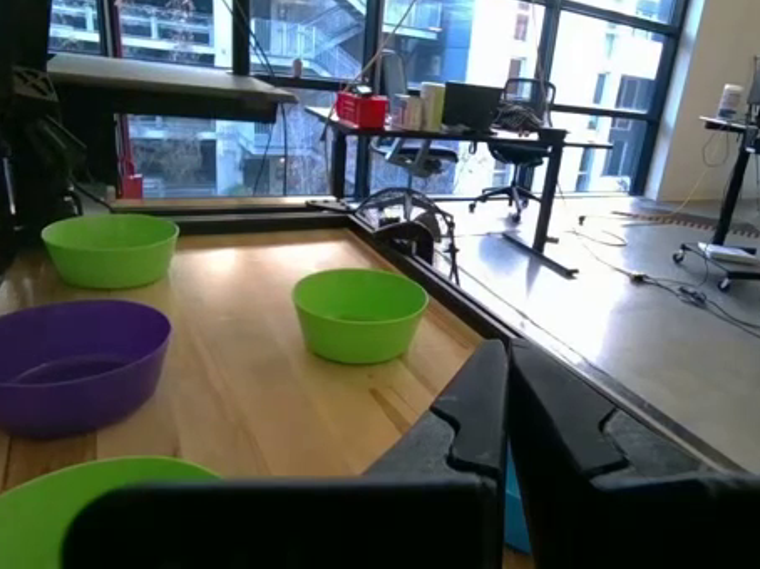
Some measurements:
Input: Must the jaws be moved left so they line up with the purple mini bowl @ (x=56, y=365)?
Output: Yes
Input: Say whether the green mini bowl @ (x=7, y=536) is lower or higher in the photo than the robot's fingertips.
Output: Lower
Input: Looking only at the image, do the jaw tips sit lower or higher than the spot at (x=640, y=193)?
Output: Lower
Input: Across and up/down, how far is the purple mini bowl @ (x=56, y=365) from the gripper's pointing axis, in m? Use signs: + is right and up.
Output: -0.302, -0.146
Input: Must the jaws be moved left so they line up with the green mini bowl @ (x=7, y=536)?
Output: Yes
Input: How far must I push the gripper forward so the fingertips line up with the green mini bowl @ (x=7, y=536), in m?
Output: 0.076
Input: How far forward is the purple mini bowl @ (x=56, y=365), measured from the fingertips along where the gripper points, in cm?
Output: 24.2
